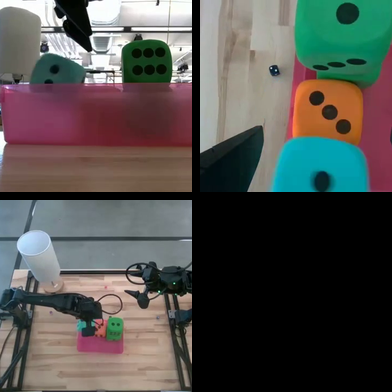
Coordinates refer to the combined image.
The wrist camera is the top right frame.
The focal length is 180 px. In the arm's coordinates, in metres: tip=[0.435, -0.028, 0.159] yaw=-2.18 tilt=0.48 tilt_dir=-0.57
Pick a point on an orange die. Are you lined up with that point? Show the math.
Orange die: at (327, 112)
Where the gripper would land: (323, 129)
Gap right in the image ≈ 0.004 m
Gap up in the image ≈ 0.019 m
Image right, in the arm's axes = (cos(yaw), sin(yaw)) = (cos(-2.18), sin(-2.18)) = (-0.572, -0.820)
Image up, in the arm's axes = (-sin(yaw), cos(yaw)) = (0.820, -0.572)
Move = gap right · image right + gap up · image up = 0.004 · (-0.572, -0.820) + 0.019 · (0.820, -0.572) = (0.013, -0.014) m
Target = tip + move = (0.435, -0.028) + (0.013, -0.014) = (0.448, -0.042) m
Length of the move = √(0.013² + (-0.014)²) = 0.019 m
Lined up (within 0.02 m)? 0.019 < 0.02, so yes
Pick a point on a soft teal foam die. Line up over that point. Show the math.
Soft teal foam die: at (318, 168)
Where the gripper would land: (323, 129)
Gap right in the image ≈ -0.006 m
Gap up in the image ≈ -0.030 m
Image right, in the arm's axes = (cos(yaw), sin(yaw)) = (cos(-2.18), sin(-2.18)) = (-0.572, -0.820)
Image up, in the arm's axes = (-sin(yaw), cos(yaw)) = (0.820, -0.572)
Move = gap right · image right + gap up · image up = -0.006 · (-0.572, -0.820) + (-0.030) · (0.820, -0.572) = (-0.021, 0.022) m
Target = tip + move = (0.435, -0.028) + (-0.021, 0.022) = (0.414, -0.006) m
Length of the move = √((-0.021)² + 0.022²) = 0.030 m
Already lined up (within 0.02 m)? 0.030 ≥ 0.02, so no
